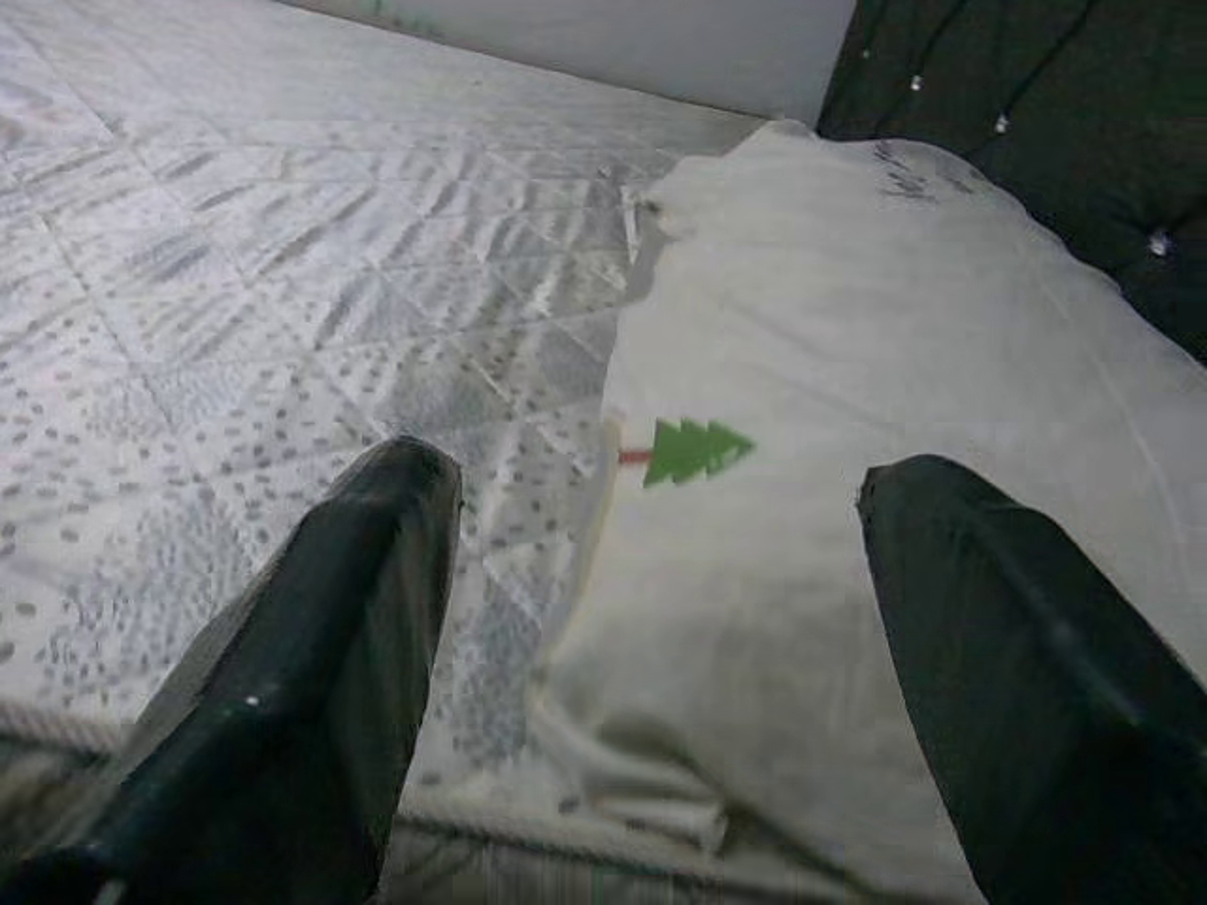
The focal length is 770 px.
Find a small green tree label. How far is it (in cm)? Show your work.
Pixel: (696, 451)
Edge pixels: (618, 457), (753, 441)
Size in pixels = √((753 - 618)² + (457 - 441)²) = 136 px
True size ≈ 6.0 cm
Distance = focal length · true size / size in pixels = 770 · 6.0 / 136 = 34.0 cm
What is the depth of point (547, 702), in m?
0.31
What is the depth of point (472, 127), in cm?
102.0
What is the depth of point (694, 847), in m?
0.29
